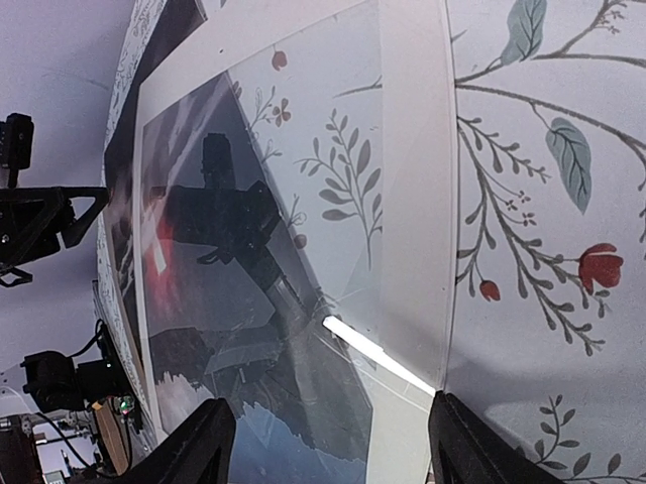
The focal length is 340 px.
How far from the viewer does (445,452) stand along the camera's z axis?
8.2 cm

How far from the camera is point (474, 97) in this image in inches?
3.28

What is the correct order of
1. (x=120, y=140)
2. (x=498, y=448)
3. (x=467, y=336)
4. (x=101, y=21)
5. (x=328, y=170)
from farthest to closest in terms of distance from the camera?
(x=101, y=21)
(x=120, y=140)
(x=328, y=170)
(x=467, y=336)
(x=498, y=448)

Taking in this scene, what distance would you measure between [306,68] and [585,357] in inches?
5.41

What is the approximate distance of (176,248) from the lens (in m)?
0.223

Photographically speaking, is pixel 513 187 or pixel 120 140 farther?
pixel 120 140

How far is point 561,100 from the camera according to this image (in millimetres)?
67

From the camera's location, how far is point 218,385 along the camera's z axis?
0.193 metres

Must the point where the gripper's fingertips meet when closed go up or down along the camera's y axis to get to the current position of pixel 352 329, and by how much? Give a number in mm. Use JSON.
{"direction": "up", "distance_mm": 21}

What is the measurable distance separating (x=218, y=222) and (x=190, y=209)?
0.124ft

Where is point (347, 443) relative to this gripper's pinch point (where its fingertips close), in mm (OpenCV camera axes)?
(8, 30, 29)

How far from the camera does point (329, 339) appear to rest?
0.126 meters

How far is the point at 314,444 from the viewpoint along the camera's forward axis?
136 mm

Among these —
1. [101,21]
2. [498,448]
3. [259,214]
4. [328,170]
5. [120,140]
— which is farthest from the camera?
[101,21]

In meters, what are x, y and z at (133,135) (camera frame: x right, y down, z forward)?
(-0.193, -0.106, 0.301)

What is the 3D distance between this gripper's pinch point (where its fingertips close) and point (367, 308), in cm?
3.8

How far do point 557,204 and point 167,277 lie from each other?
247mm

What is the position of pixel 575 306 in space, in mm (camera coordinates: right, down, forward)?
(62, 16, 68)

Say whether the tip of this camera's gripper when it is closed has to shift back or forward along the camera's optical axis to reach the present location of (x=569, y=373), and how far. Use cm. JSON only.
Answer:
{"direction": "back", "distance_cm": 2.5}

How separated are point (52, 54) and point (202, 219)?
47.6cm

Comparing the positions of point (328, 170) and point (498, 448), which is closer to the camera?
point (498, 448)

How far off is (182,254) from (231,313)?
2.68 inches

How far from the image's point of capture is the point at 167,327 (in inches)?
9.83

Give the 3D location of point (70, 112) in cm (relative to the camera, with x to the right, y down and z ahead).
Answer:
(-41.2, -20.7, 42.6)

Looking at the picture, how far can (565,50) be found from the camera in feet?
0.209

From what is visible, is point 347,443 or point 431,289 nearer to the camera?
point 431,289

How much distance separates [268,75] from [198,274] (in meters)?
0.122
